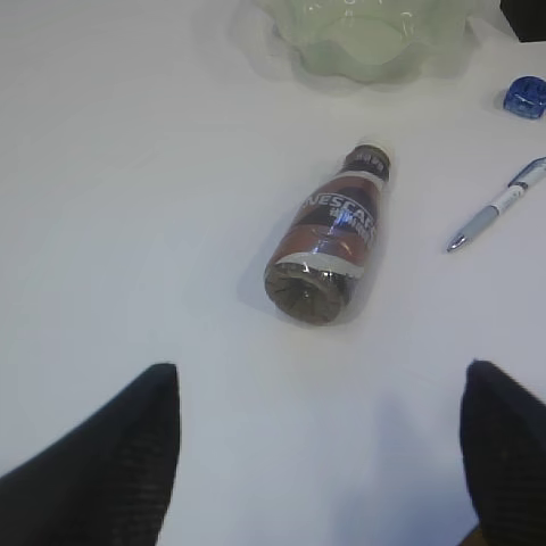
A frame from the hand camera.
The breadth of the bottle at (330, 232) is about 55 mm.
